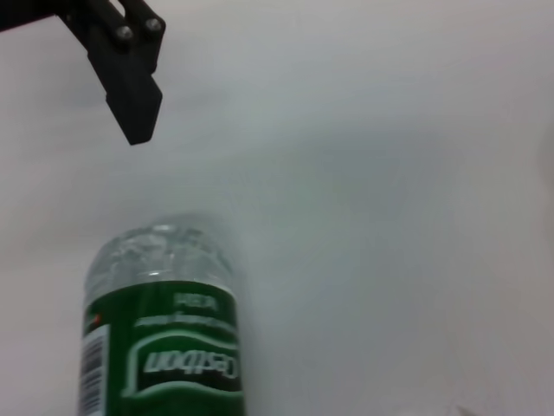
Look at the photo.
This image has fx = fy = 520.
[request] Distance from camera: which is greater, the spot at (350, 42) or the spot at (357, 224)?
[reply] spot at (350, 42)
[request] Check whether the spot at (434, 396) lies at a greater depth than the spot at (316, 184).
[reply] Nope
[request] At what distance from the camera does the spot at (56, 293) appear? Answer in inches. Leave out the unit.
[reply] 10.0
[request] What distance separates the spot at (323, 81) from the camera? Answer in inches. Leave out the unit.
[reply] 12.8
